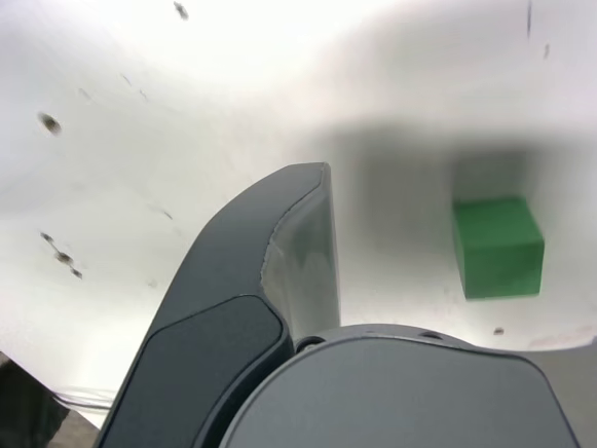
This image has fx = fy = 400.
**Question:** What's the distance from my viewpoint to the green cube? (in millimetres)
**Answer:** About 204 mm from the camera.

**Question:** Judging by the image, how wide do you think the green cube is? (in millimetres)
**Answer:** 42 mm, roughly.

